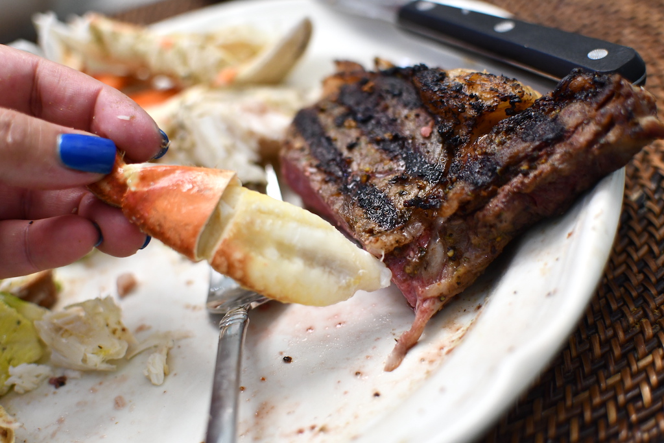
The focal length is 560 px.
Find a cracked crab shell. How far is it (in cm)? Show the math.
Position in the image: (174, 202)
Edge pixels: (123, 199), (239, 185)
Span in pixels = sqrt((239 - 123)^2 + (199 - 185)^2) = 117 px
Physical span: about 2.8 cm
Distance = focal length * physical span / span in pixels = 560 * 2.8 / 117 = 13.4 cm
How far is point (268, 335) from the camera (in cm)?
16.1
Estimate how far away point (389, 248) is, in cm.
14.2
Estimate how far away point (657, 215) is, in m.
0.154
